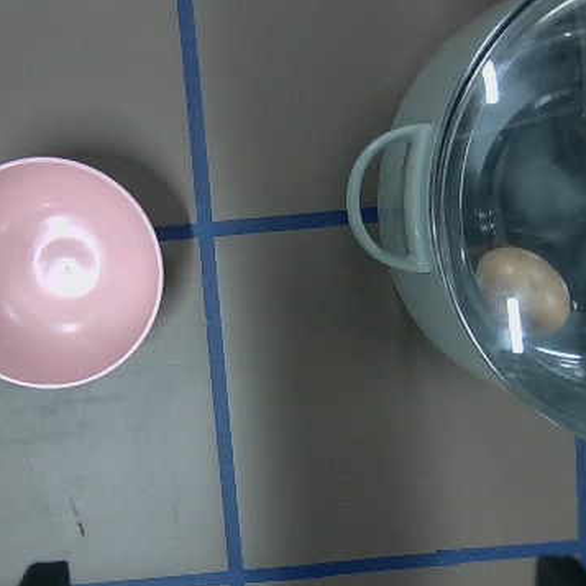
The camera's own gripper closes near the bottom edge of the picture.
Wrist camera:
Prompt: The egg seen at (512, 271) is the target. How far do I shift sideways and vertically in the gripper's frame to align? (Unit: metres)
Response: It's 0.140 metres to the right and 0.047 metres up in the gripper's frame.

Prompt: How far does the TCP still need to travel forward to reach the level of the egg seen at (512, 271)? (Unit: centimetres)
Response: 26.7 centimetres in the pointing direction.

